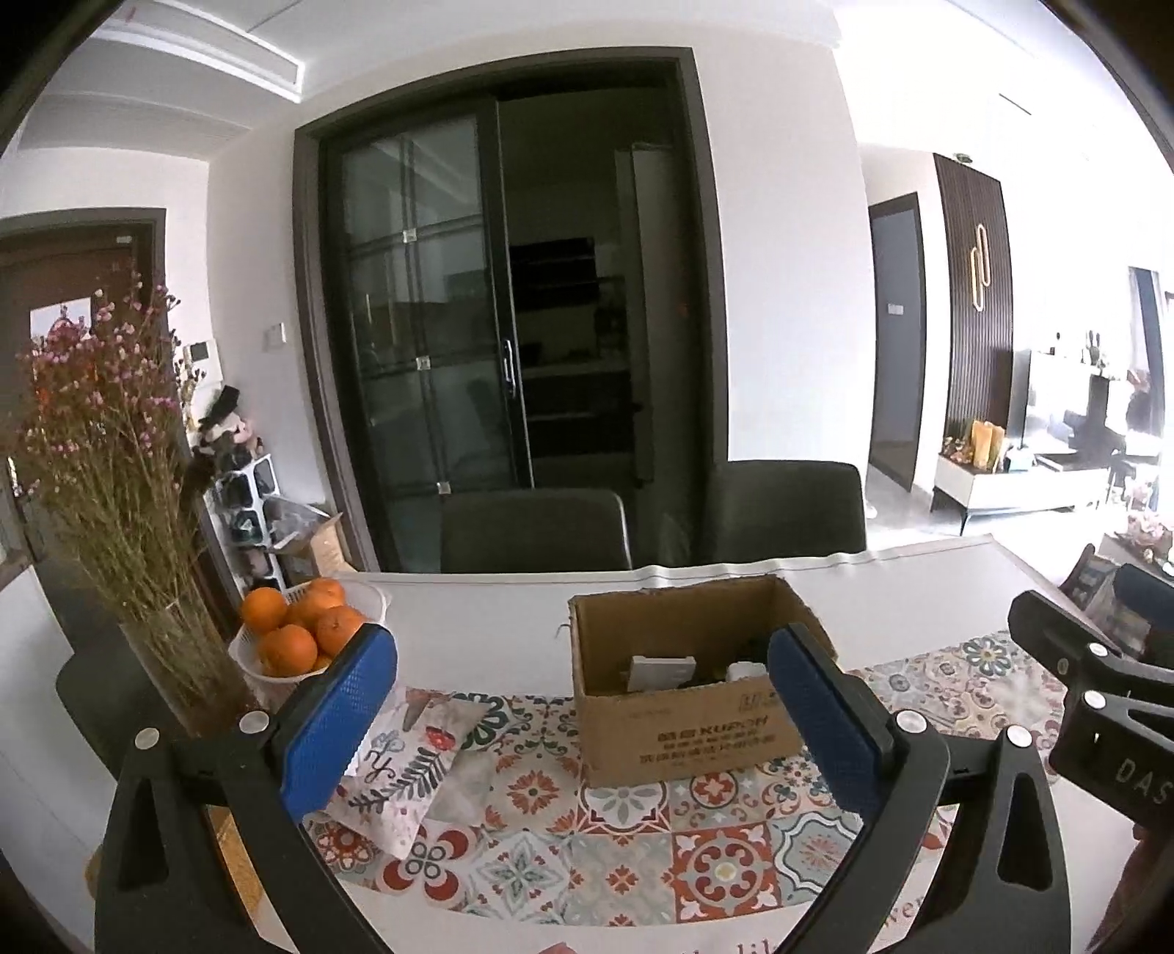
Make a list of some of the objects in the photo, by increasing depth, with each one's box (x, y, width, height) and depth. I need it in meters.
floral fabric pouch: [324, 686, 166, 174]; 0.345 m
printed cardboard box: [569, 576, 267, 211]; 0.352 m
orange fruit: [257, 625, 61, 52]; 0.454 m
white plastic basket: [228, 578, 159, 132]; 0.467 m
small white box: [627, 655, 69, 38]; 0.484 m
orange fruit: [316, 605, 52, 52]; 0.500 m
orange fruit: [287, 586, 56, 47]; 0.521 m
orange fruit: [240, 587, 48, 48]; 0.531 m
black chair: [441, 489, 191, 84]; 0.838 m
black chair: [699, 460, 168, 103]; 0.919 m

